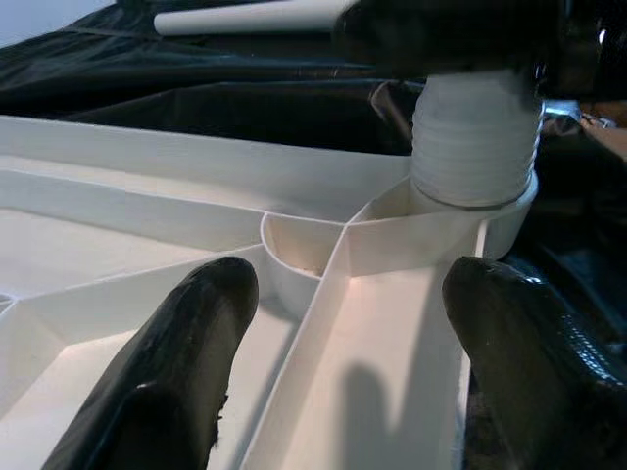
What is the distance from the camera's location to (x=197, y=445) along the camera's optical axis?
0.066 meters

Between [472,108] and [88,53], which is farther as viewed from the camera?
[88,53]

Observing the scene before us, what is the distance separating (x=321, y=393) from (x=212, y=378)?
0.079 meters

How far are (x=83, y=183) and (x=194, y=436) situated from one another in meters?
0.204

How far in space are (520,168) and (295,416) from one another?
0.125 metres

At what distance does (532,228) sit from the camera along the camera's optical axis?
0.188 meters

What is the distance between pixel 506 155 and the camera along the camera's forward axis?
0.148 meters

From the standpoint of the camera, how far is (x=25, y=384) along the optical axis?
159mm

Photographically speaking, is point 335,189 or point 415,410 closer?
point 415,410

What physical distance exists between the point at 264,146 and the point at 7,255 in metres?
0.156

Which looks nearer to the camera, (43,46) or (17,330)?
(17,330)

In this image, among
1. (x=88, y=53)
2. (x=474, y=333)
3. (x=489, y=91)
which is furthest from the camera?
(x=88, y=53)

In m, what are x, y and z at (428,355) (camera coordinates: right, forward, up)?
(0.042, 0.150, -0.046)

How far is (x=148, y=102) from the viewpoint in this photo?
300mm

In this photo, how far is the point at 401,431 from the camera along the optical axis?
0.130 metres

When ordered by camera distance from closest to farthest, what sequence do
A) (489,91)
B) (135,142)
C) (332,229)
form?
(489,91)
(332,229)
(135,142)

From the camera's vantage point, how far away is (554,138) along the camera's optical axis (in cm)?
20.1

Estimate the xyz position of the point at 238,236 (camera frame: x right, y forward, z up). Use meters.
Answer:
(-0.039, 0.198, -0.001)

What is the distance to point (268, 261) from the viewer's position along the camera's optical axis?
0.171 metres

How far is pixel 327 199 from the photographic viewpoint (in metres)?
0.213

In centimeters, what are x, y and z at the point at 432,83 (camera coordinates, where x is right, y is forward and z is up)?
(4.2, 14.4, 5.5)

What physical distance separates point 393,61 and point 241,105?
17.2cm

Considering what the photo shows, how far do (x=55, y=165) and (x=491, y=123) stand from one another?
0.268 m
